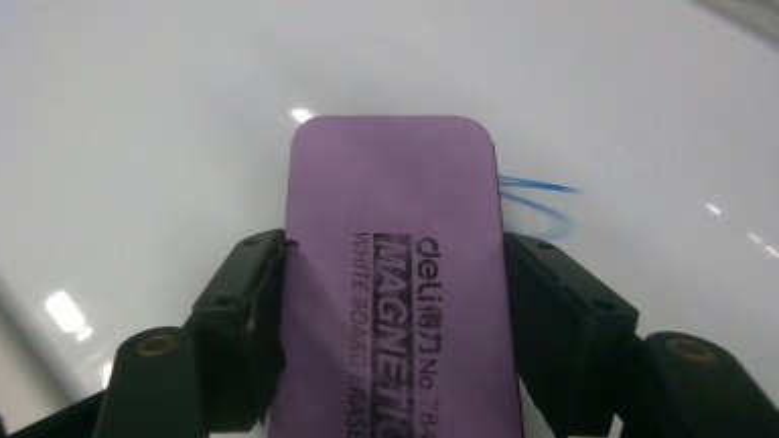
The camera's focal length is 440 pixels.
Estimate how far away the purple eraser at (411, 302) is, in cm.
8.6
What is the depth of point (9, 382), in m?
0.121
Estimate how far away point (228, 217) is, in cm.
13.5
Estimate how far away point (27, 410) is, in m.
0.118
